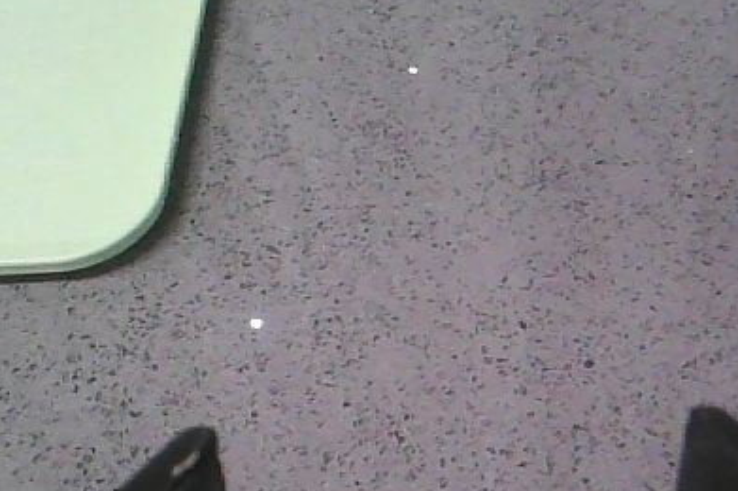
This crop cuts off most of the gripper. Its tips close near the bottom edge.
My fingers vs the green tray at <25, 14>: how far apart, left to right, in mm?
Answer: About 204 mm to the left.
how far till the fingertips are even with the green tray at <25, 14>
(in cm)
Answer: 35.1 cm ahead.
